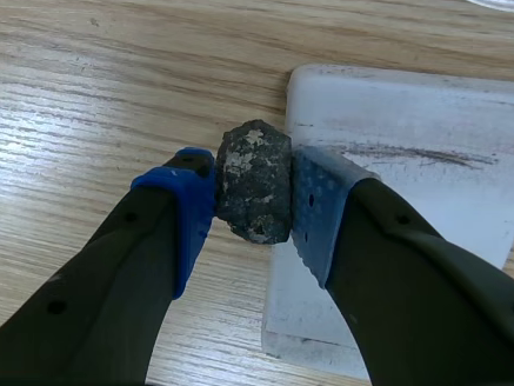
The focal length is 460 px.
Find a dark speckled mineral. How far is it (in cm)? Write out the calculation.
Pixel: (254, 151)
Opposite edges: (254, 120), (254, 241)
Apparent span = 241 − 120 = 121 px
Real span ≈ 3.5 cm
Distance = focal length × real span / apparent span = 460 × 3.5 / 121 = 13.3 cm
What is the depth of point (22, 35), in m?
0.139
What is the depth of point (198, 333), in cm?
17.9
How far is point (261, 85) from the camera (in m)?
0.127
